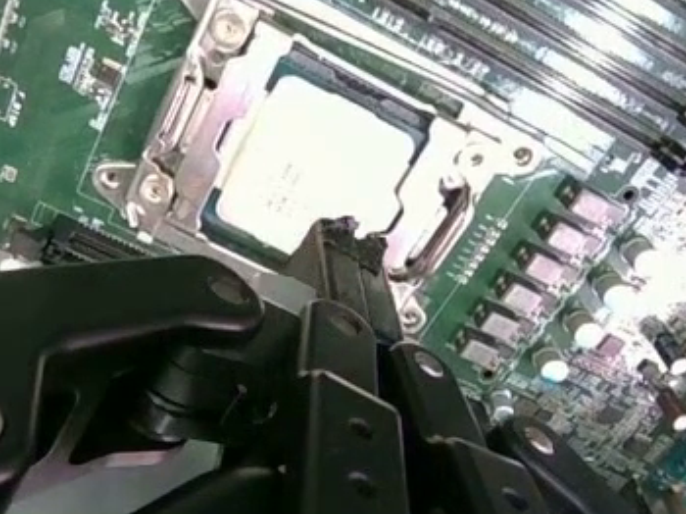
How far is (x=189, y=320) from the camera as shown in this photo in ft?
0.333

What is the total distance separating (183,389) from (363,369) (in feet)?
0.085

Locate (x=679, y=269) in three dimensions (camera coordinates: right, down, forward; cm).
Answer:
(9.4, 0.4, 22.7)

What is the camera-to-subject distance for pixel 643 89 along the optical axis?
201 millimetres

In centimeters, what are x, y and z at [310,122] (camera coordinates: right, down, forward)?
(-0.8, -3.3, 19.4)

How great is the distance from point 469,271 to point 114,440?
141 mm

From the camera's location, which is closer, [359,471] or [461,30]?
[359,471]

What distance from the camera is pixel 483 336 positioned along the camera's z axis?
0.229 metres

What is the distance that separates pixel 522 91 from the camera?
201 mm

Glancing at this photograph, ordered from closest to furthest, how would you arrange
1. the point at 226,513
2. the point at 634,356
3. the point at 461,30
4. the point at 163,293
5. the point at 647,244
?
1. the point at 226,513
2. the point at 163,293
3. the point at 461,30
4. the point at 647,244
5. the point at 634,356

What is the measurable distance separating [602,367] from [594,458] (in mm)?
37

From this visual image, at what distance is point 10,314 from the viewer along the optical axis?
0.084 meters

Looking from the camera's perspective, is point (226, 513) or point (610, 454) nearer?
point (226, 513)

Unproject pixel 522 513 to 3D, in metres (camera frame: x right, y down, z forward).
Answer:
(0.021, 0.030, 0.091)

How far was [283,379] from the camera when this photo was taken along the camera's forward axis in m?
0.108

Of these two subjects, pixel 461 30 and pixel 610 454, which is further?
pixel 610 454

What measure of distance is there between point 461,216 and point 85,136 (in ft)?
0.333

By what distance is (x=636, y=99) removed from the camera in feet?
0.664

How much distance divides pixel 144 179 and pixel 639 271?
135mm

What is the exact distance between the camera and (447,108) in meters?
0.201

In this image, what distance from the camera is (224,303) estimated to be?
109 millimetres

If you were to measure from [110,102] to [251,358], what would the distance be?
4.45 inches

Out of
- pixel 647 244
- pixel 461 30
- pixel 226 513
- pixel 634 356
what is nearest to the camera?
pixel 226 513
